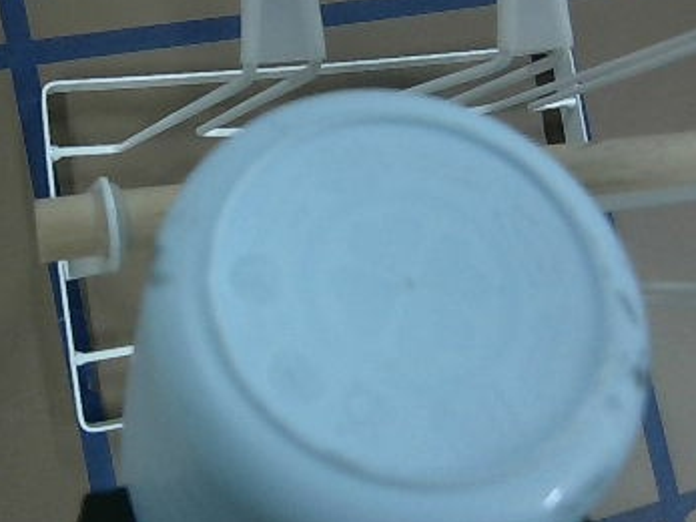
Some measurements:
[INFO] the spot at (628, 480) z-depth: 430 millimetres
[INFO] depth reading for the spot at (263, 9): 222 millimetres
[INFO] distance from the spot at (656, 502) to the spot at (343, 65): 236 millimetres
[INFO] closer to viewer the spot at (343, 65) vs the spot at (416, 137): the spot at (416, 137)
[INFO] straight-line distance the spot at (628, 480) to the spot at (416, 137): 350 millimetres
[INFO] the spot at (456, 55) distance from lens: 408 millimetres
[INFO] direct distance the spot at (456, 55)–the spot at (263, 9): 200 millimetres
